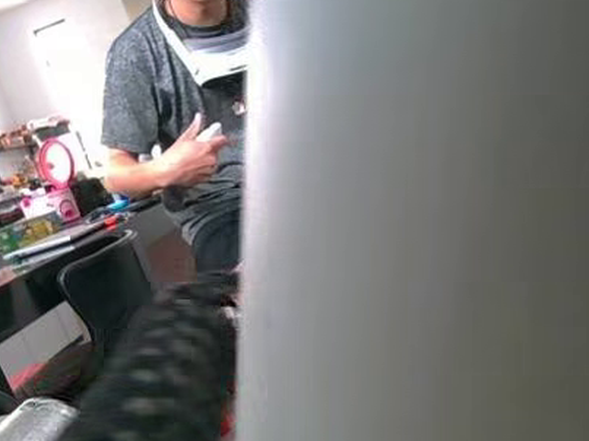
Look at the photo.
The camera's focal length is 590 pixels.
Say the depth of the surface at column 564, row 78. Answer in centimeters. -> about 4.5 centimeters
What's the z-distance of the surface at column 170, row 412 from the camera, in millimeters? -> about 73 millimeters
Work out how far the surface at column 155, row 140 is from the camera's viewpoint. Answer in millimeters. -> about 1200 millimeters
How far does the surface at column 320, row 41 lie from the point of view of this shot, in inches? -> about 2.1 inches
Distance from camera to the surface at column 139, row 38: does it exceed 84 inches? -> no
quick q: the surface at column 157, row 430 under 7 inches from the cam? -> yes
